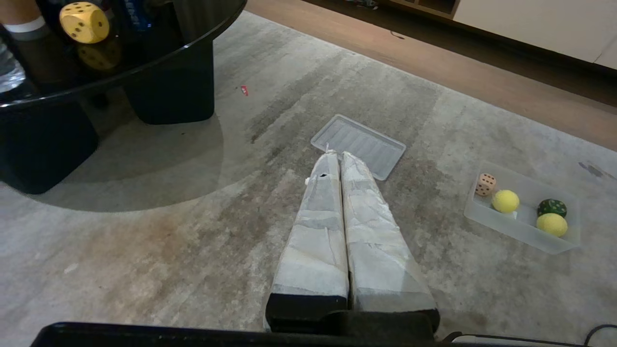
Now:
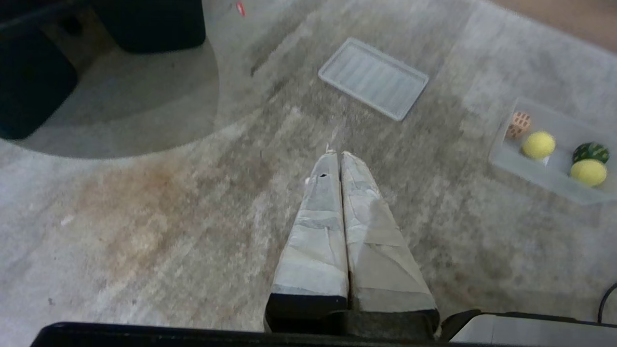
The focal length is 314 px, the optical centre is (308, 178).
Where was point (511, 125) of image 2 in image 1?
[479, 184]
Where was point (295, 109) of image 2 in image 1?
[290, 171]
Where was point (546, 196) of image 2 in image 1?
[519, 247]
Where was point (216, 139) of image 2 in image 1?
[218, 196]
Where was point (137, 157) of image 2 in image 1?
[144, 211]
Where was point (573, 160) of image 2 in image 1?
[538, 214]
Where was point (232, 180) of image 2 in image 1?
[232, 232]
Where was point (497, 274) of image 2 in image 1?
[482, 320]
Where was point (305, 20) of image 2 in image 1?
[299, 99]
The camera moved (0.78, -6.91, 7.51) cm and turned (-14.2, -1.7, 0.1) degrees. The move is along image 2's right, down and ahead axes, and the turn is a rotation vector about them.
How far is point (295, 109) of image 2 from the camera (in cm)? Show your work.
Match in image 1: (290, 171)
Lens distortion: small
With the camera's turn undone = (290, 171) rotated by (14.2, 1.7, -0.1) degrees = (299, 91)
Disparity in y = 91 - 109 = -18 px
Pixels from centre = 91 - 178 = -87 px
Depth = (focal length · move down - pixels from centre · move ahead) / disparity = (314 · (-6.91) - (-87) · 7.51) / (-18) = (-2169.74 - (-653.37)) / (-18) = -1516.37 / (-18) = 84.2 cm
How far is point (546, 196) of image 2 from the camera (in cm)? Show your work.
Match in image 1: (519, 247)
Lens distortion: small
With the camera's turn undone = (519, 247) rotated by (14.2, 1.7, -0.1) degrees = (528, 168)
Disparity in y = 168 - 196 = -28 px
Pixels from centre = 168 - 178 = -10 px
Depth = (focal length · move down - pixels from centre · move ahead) / disparity = (314 · (-6.91) - (-10) · 7.51) / (-28) = (-2169.74 - (-75.1)) / (-28) = -2094.64 / (-28) = 74.8 cm
